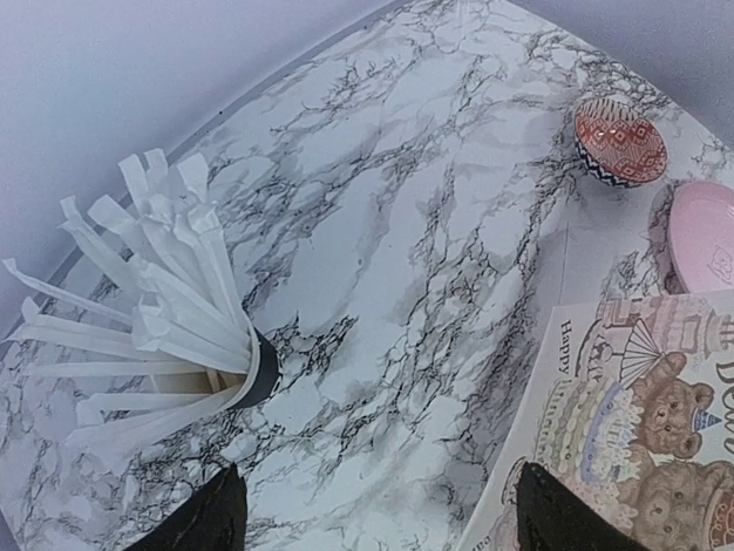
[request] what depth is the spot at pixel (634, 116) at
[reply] Around 36.4 cm.
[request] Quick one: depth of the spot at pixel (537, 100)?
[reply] Around 44.4 cm.
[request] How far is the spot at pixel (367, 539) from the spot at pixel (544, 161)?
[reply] Around 43.0 cm.
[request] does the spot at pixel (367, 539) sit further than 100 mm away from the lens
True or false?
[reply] True.
